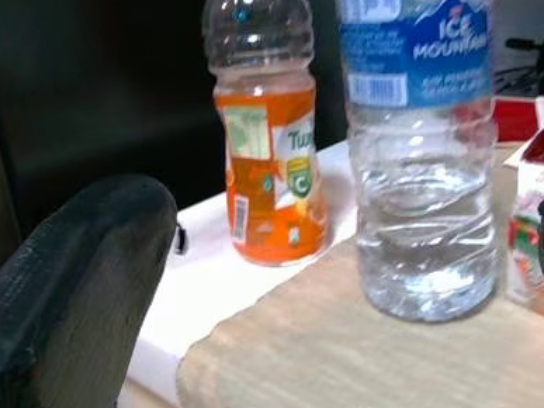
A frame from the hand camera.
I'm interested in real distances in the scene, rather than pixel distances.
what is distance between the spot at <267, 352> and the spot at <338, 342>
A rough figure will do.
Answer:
3 centimeters
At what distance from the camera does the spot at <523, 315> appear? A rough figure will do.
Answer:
25 centimeters
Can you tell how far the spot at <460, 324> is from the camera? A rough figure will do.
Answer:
25 centimeters
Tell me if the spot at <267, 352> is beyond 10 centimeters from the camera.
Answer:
yes
